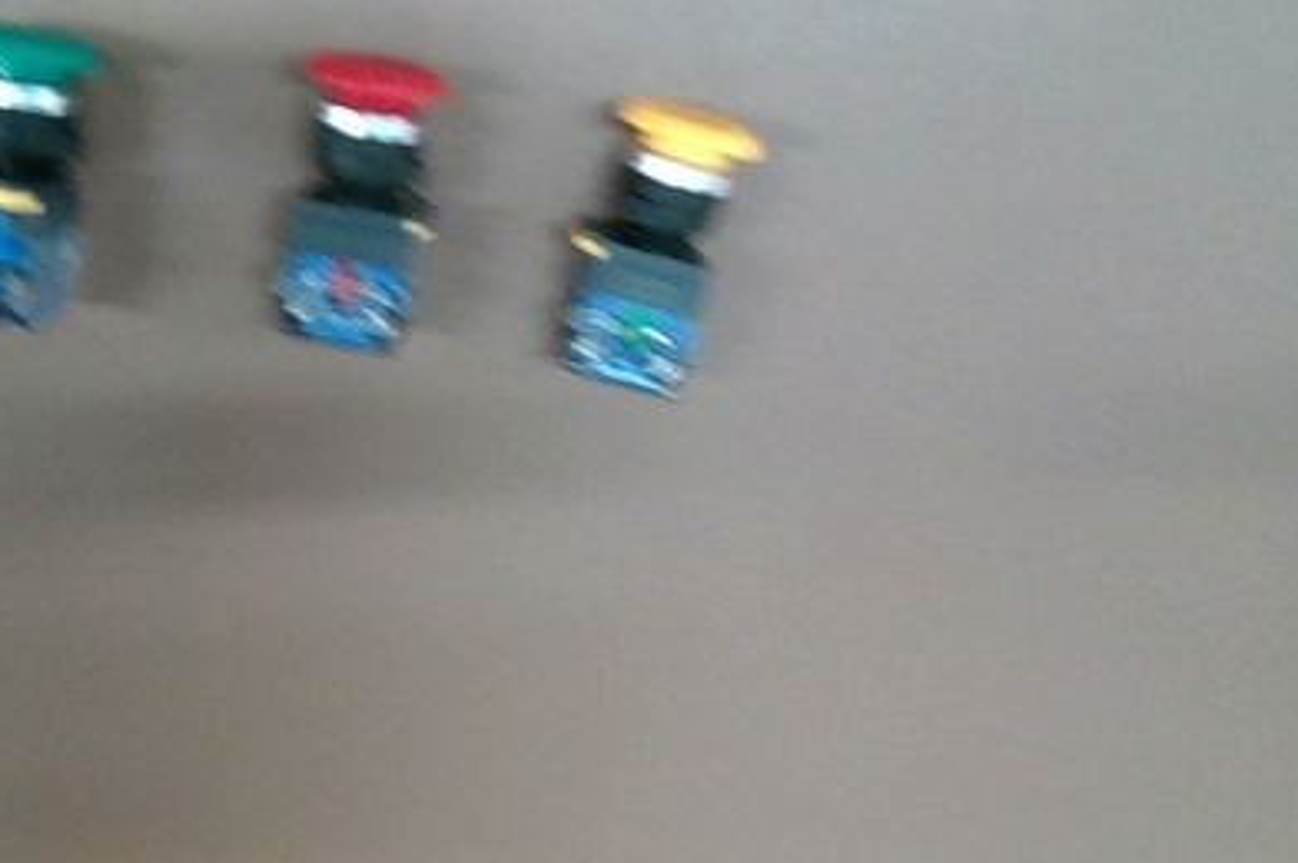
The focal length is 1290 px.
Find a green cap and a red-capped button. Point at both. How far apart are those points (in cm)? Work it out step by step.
Green cap: pixel (28, 54), depth ≈ 33.4 cm
Red-capped button: pixel (373, 84), depth ≈ 33.8 cm
Difference in the image plane ≈ 9.0 cm
Depth difference = 33.8 - 33.4 = 0.4 cm
Distance = √(difference in the image plane² + depth difference²) = √(9.0² + 0.4²) = 9.0 cm
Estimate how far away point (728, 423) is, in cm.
40.6
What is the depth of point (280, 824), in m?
0.453
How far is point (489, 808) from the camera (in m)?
0.453
